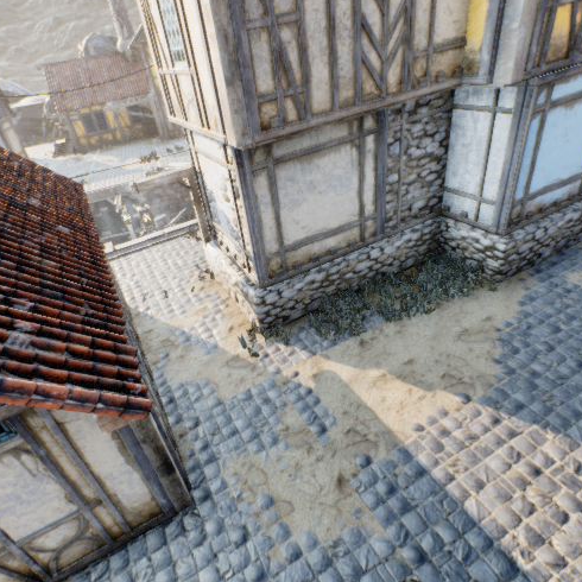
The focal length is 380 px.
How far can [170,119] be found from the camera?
821cm

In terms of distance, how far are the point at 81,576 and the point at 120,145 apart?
2824cm

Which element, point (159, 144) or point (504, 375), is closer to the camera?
point (504, 375)

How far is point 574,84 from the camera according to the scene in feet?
24.2

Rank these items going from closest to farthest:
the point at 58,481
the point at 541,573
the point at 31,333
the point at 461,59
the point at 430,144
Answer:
the point at 31,333 < the point at 58,481 < the point at 541,573 < the point at 461,59 < the point at 430,144

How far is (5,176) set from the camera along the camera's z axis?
238 inches

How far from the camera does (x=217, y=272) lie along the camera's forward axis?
9.64 metres

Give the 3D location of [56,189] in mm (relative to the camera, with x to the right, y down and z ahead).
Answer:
(-4657, -2014, 7042)

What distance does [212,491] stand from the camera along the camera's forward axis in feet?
18.1

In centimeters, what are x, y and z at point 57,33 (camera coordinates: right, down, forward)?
(-4762, -5240, 7144)

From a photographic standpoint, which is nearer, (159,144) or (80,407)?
(80,407)

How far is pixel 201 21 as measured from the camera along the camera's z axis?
16.2 ft

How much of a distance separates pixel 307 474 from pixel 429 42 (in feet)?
23.5

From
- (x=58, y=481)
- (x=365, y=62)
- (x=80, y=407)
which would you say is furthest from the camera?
(x=365, y=62)

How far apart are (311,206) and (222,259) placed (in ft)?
8.89

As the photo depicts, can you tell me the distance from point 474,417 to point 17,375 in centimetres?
609

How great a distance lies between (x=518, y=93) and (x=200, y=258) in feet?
27.4

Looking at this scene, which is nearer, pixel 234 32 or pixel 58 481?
pixel 58 481

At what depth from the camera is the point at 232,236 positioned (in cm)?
831

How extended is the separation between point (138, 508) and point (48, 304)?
3.06 meters

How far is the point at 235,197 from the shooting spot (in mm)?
7109

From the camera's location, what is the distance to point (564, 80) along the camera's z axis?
7.18 metres

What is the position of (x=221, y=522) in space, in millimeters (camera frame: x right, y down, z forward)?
(-965, 3114, 5171)
